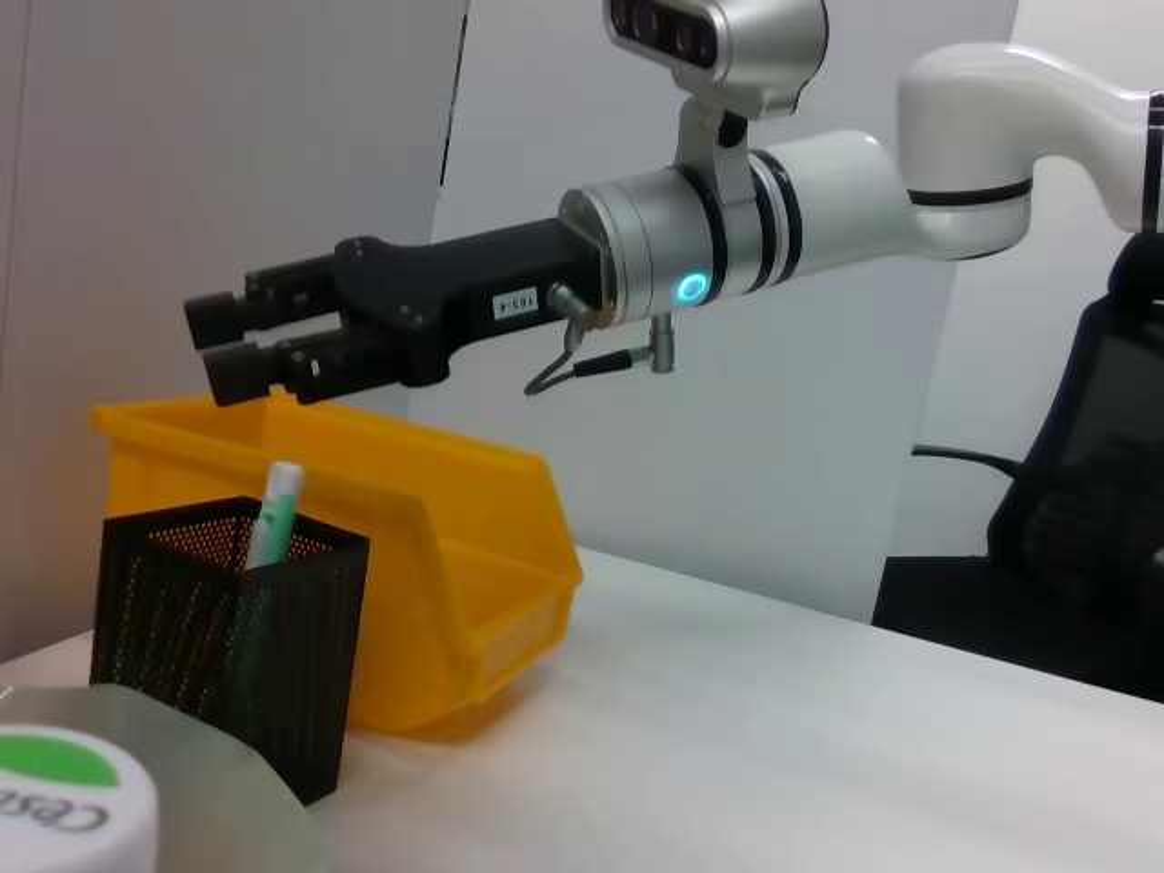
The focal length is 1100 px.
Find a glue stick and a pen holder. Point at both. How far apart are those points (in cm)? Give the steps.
Glue stick: pixel (279, 515), depth ~ 43.2 cm
Pen holder: pixel (226, 637), depth ~ 39.0 cm
Difference in the image plane ~ 4.0 cm
Depth difference = 43.2 - 39.0 = 4.2 cm
Total distance = sqrt(difference in the image plane**2 + depth difference**2) = sqrt(4.0**2 + 4.2**2) = 5.8 cm
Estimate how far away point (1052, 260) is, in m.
2.393
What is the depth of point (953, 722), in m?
0.653
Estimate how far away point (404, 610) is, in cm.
49.2
